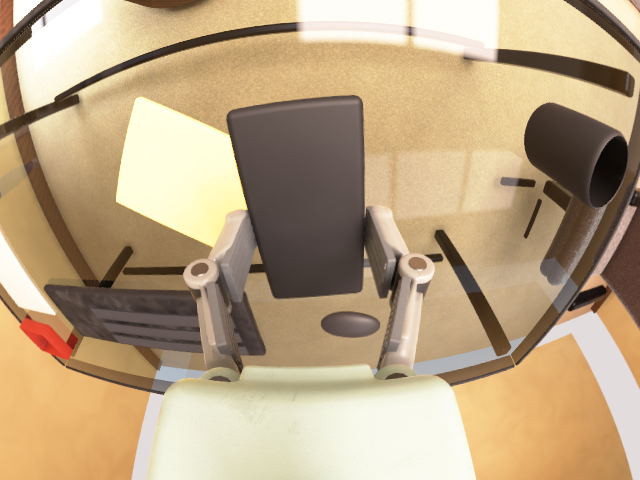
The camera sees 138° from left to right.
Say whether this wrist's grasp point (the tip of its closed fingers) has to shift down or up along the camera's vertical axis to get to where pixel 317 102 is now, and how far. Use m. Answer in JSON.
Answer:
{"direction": "up", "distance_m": 0.055}

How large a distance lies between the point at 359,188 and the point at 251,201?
52 millimetres

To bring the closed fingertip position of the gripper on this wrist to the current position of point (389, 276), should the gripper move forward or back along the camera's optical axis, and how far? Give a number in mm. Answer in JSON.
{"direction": "back", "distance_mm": 27}

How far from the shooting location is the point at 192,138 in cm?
23.4

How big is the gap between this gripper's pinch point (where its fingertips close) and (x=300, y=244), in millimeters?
9

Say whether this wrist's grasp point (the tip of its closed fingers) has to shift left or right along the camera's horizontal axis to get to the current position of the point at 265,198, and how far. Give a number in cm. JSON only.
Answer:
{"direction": "left", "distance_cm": 2.0}

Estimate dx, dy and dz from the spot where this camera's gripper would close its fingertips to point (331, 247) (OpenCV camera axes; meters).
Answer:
(0.012, 0.005, 0.009)

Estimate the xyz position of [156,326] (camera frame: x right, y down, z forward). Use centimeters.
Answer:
(-30.4, 16.1, 41.2)

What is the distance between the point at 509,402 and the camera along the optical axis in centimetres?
200.5

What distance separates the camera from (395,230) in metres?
0.121

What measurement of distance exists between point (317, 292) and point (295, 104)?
11.2 centimetres

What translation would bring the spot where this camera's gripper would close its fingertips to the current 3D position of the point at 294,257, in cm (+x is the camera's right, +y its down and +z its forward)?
(-0.9, 1.1, 1.2)

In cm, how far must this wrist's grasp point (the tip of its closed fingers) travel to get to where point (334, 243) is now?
1.5

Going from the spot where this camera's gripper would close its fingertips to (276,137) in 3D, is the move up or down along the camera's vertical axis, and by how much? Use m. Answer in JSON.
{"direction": "up", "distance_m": 0.043}

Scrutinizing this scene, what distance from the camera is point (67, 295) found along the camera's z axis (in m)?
0.366

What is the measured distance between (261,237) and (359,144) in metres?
0.069

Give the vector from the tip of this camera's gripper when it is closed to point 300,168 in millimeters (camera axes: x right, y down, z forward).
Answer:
(-3, -31, -20)

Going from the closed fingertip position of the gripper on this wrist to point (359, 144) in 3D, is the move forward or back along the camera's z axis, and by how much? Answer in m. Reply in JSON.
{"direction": "back", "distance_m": 0.026}

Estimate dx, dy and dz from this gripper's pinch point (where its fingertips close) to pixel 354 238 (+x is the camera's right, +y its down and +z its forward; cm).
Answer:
(2.4, 0.0, 0.5)

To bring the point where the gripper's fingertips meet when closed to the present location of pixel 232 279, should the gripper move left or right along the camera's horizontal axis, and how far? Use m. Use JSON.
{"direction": "left", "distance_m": 0.031}
